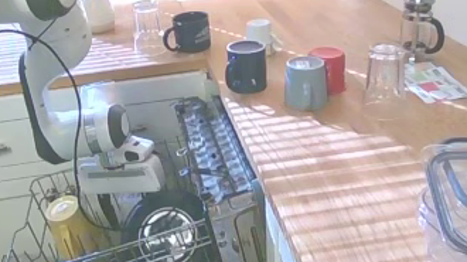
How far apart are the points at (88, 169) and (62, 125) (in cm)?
19.7
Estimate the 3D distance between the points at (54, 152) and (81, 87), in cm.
15.3
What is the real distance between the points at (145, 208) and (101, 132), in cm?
25.3
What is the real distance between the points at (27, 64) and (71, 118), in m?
0.162
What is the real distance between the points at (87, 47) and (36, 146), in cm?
25.0
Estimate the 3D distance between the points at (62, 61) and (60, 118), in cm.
18.3
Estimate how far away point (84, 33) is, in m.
0.929
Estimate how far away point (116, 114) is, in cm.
108.6
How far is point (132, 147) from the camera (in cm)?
117.3
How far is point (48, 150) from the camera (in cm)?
105.8
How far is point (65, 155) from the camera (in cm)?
107.2
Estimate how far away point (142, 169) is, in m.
1.187
